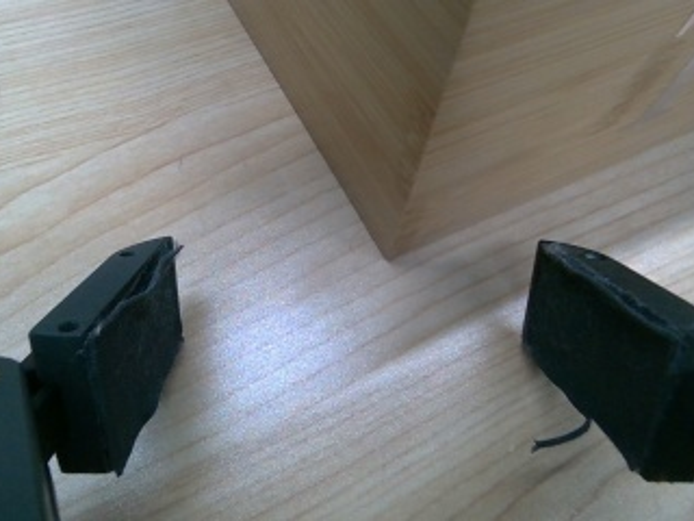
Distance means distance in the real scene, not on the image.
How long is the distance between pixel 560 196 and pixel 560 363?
2.17 inches

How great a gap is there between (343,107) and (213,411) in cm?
6.9

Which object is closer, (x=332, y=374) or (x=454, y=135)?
(x=454, y=135)

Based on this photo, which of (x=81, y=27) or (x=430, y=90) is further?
(x=81, y=27)

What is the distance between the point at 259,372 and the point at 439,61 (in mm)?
68

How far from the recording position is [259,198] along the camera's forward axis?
118 millimetres

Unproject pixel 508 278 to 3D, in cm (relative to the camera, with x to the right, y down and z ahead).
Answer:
(3.7, 0.4, 11.3)

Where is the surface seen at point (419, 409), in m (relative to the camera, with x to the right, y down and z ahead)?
(0.015, 0.030, 0.097)

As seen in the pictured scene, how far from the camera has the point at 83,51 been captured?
138 mm

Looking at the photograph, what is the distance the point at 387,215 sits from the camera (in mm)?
102

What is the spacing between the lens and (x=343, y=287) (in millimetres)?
108

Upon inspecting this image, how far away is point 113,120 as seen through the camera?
0.126 m

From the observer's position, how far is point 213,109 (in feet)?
0.426

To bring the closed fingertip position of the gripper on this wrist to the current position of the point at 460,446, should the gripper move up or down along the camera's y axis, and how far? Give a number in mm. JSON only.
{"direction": "down", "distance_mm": 29}

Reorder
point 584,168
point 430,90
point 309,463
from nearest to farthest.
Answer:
point 430,90
point 309,463
point 584,168

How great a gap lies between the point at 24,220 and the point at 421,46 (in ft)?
0.333

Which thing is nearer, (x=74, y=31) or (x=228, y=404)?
(x=228, y=404)

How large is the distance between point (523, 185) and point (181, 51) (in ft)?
0.349

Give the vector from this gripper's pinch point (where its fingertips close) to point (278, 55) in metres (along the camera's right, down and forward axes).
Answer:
(-0.018, -0.063, 0.012)

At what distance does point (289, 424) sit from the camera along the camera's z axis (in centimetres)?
9.4

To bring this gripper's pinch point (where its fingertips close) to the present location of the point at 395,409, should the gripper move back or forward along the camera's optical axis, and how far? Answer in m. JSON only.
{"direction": "back", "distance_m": 0.017}

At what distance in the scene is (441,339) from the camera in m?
0.104

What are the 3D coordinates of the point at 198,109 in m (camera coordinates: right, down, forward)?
(-0.042, -0.043, 0.130)

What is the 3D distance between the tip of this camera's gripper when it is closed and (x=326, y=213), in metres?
0.020

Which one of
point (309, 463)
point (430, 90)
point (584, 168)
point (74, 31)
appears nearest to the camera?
point (430, 90)

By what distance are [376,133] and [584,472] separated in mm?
77

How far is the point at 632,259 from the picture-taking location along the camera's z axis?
0.118 meters
